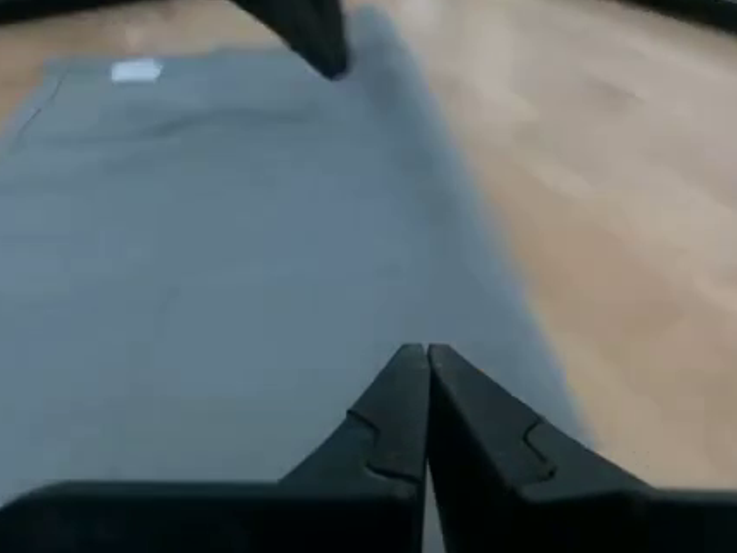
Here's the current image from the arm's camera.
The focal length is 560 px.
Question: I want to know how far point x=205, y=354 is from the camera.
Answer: Roughly 17.2 cm.

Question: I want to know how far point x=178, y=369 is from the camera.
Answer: Roughly 16.8 cm.

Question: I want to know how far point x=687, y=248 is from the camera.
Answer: Roughly 19.1 cm.

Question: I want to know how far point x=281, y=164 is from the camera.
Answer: Roughly 25.9 cm.

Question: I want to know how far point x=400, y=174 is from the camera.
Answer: Roughly 24.4 cm.

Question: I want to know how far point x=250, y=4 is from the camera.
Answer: Roughly 23.9 cm.

